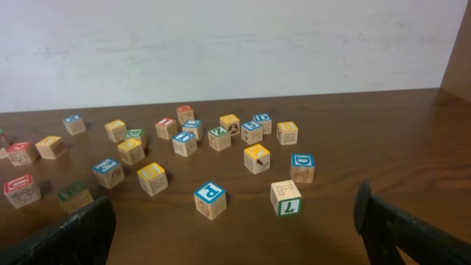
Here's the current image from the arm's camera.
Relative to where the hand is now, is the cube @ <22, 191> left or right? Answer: Left
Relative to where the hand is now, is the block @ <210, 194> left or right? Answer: Left
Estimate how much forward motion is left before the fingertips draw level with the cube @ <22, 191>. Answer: 19cm
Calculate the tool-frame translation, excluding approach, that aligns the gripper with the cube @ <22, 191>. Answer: Left: 29cm, down: 14cm
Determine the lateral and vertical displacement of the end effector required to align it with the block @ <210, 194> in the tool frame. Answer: Left: 3cm, down: 12cm
